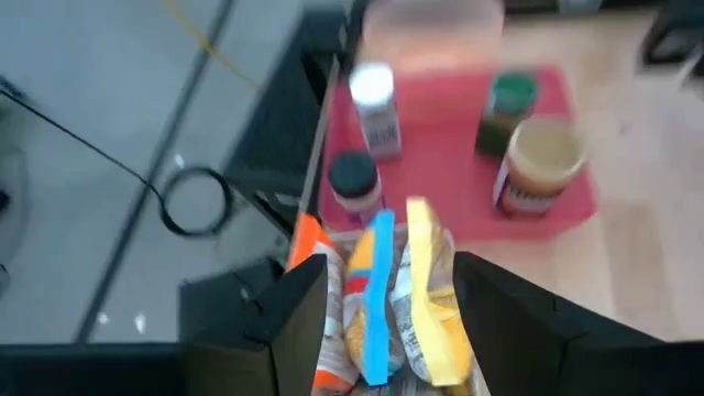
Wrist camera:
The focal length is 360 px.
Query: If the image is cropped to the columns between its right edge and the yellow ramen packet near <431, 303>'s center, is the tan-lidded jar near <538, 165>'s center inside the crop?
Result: yes
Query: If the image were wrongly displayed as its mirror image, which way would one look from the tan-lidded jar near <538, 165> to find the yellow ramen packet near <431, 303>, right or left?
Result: right
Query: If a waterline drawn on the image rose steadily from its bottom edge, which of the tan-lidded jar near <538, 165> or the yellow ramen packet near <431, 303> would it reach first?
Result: the yellow ramen packet
